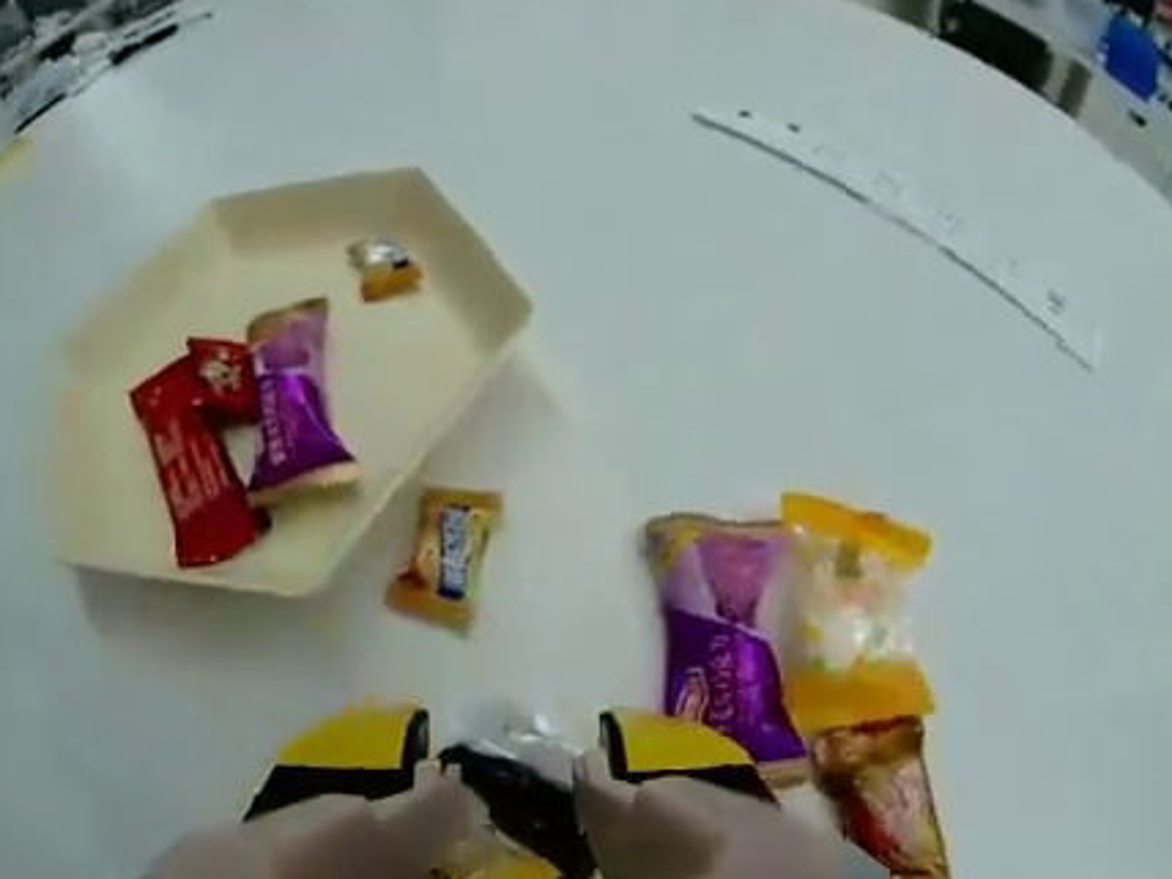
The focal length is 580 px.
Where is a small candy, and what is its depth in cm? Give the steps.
Location: (455, 521)
Endpoints: (427, 616), (460, 492)
Apparent size = sqrt((460 - 427)^2 + (616 - 492)^2) = 128 px
Physical size: about 4.0 cm
Depth = focal length * physical size / apparent size = 580 * 4.0 / 128 = 18.1 cm
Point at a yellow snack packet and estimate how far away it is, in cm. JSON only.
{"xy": [858, 557], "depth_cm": 14.6}
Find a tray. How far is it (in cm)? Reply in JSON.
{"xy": [406, 362], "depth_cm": 21.1}
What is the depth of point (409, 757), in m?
0.085
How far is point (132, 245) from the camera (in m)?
0.296
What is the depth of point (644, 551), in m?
0.173
